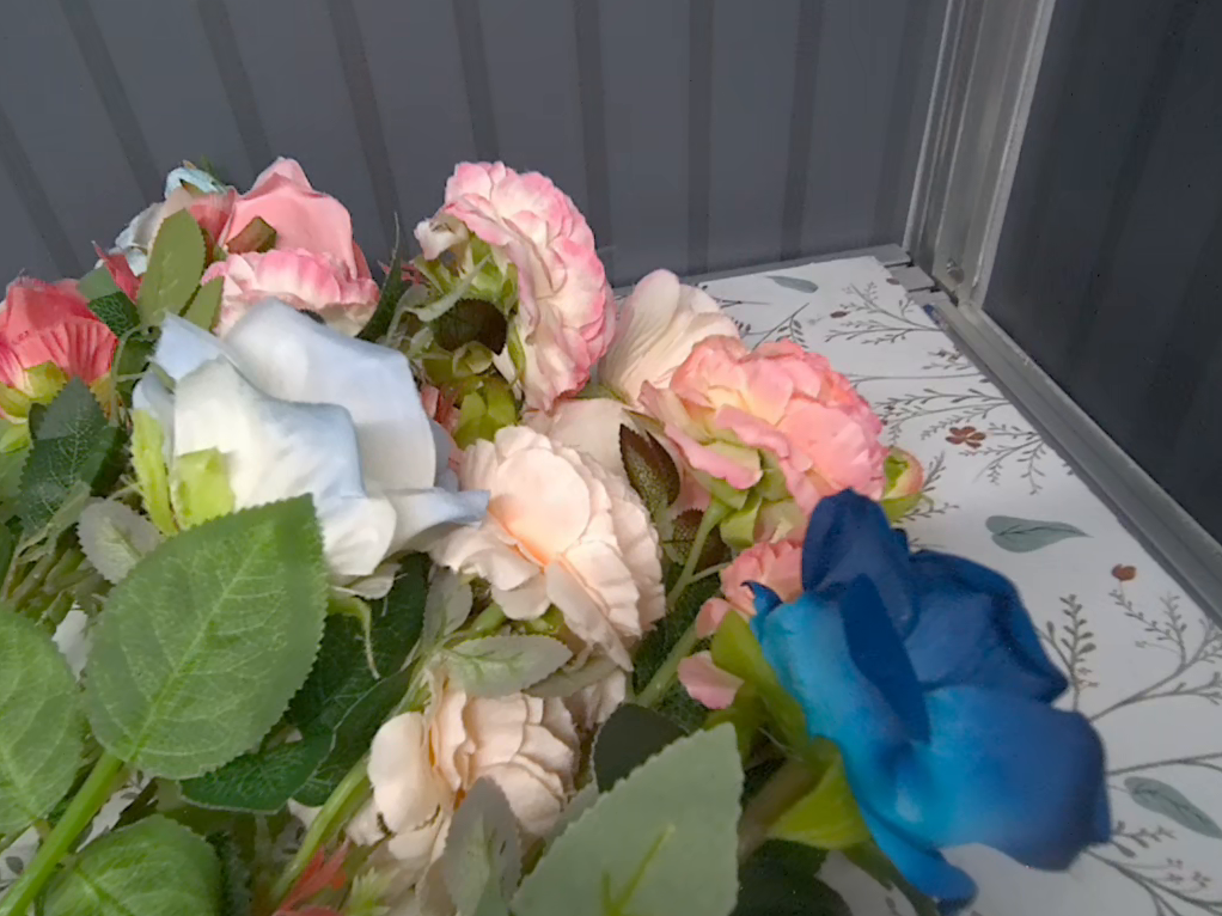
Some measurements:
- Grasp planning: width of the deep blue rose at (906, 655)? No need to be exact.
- Around 4 centimeters, I'd say.
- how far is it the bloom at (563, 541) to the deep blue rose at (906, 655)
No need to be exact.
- Approximately 9 centimeters.
